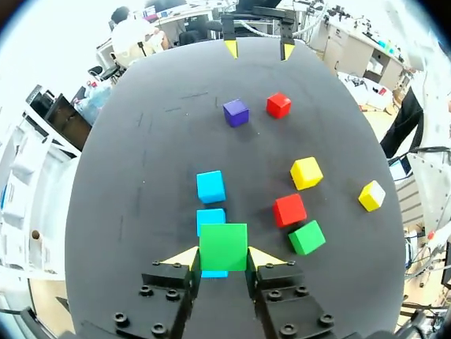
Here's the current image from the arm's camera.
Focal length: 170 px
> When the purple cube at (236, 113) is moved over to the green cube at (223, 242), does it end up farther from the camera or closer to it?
Closer.
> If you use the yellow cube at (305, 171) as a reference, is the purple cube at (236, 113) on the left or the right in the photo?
Left.
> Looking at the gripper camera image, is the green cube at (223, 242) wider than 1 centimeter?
Yes.
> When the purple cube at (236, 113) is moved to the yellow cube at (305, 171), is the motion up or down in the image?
Down.
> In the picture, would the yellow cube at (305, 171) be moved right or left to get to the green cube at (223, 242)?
Left.
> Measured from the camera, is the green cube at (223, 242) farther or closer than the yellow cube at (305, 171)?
Closer.
